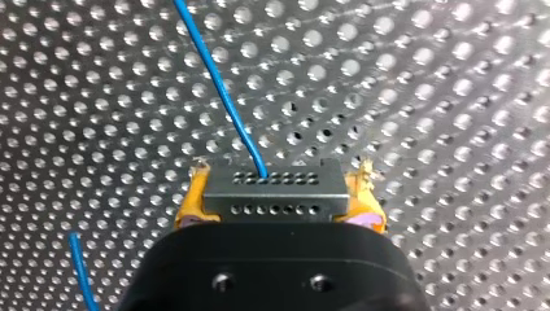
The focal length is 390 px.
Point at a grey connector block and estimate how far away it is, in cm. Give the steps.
Location: (302, 195)
Endpoints: (205, 190), (346, 190)
Size in pixels = 346 - 205 = 141 px
Physical size ≈ 4.2 cm
Distance = focal length * physical size / size in pixels = 390 * 4.2 / 141 = 11.6 cm
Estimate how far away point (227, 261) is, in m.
0.08
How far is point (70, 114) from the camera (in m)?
0.30
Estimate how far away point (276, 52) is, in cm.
23.6
